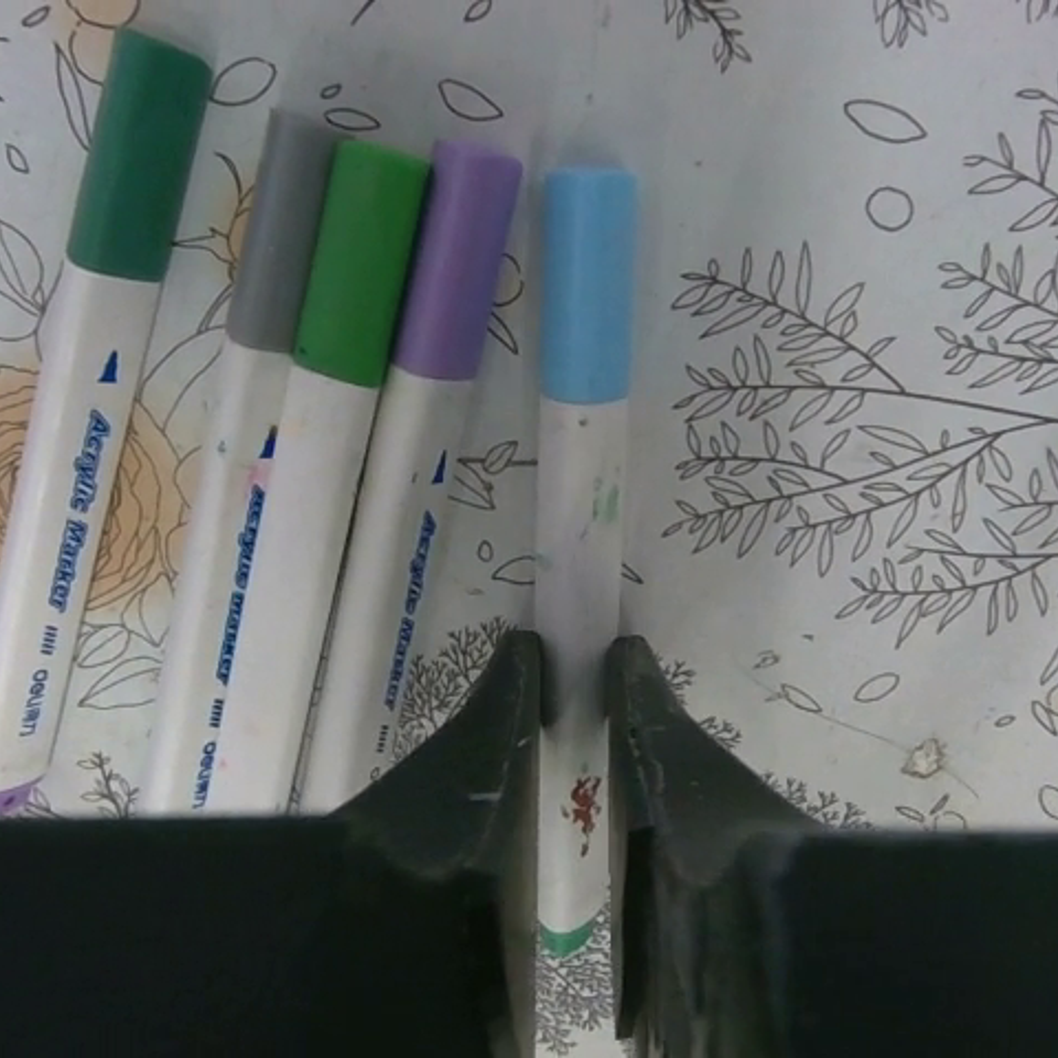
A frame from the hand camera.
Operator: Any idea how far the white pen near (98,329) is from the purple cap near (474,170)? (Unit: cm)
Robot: Roughly 5.6 centimetres.
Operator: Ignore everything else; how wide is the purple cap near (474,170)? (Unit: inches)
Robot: That'd be about 0.4 inches.
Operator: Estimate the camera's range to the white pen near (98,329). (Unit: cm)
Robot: About 13.0 centimetres from the camera.
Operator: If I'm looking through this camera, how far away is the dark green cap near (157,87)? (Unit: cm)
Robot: Estimated at 12.3 centimetres.
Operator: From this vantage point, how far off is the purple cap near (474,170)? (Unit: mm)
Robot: Depth: 123 millimetres.
